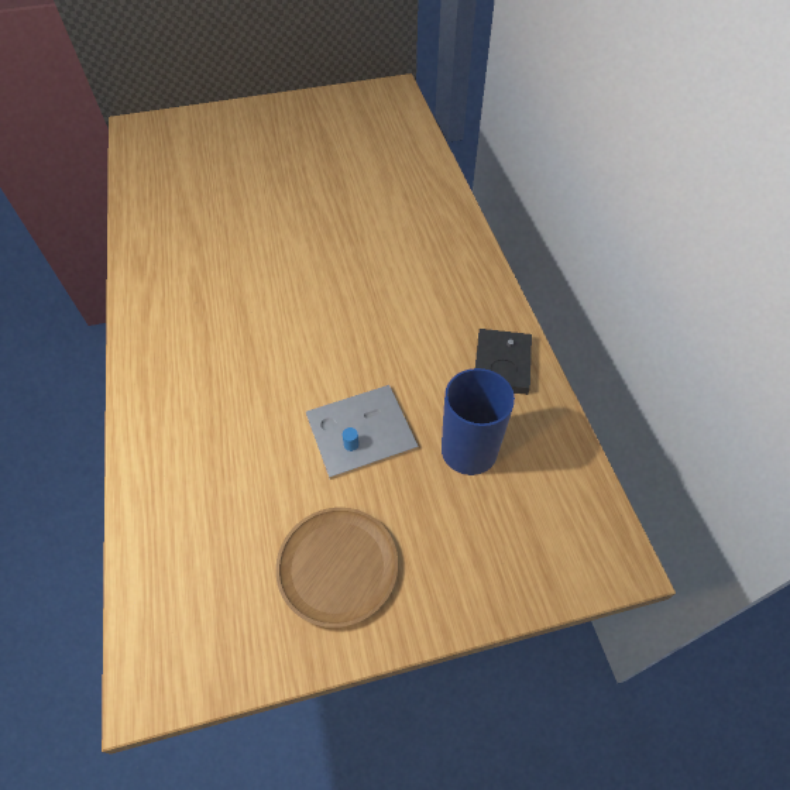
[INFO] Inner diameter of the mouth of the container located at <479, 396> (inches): 3
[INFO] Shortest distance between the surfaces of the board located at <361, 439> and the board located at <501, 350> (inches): 5
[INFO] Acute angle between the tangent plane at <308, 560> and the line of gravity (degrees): 90
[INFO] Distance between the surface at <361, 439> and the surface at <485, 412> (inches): 7
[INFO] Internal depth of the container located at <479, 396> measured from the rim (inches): 5
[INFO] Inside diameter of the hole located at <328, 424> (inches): 1
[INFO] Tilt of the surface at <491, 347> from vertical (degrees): 90
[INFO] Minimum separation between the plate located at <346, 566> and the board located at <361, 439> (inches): 2
